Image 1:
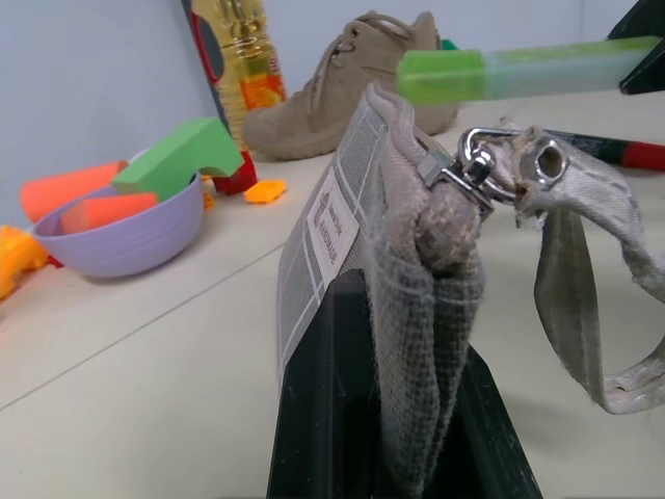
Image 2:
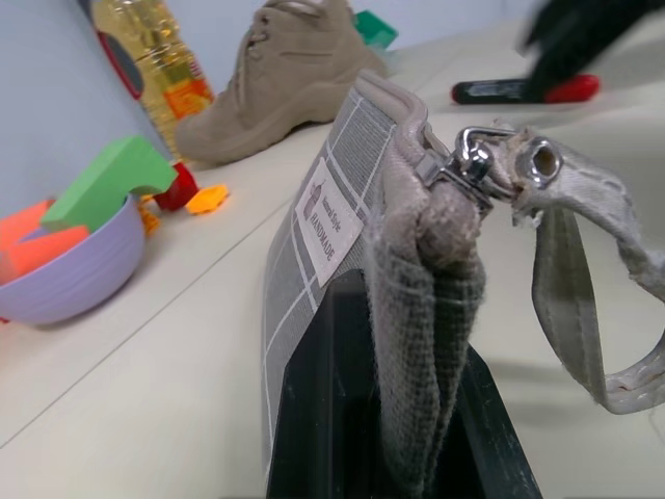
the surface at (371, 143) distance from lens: 13 cm
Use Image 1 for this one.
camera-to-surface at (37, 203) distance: 38 cm
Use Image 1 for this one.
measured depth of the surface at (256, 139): 51 cm
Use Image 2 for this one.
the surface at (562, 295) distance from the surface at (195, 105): 56 cm
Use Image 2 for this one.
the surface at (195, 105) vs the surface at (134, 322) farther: The surface at (195, 105)
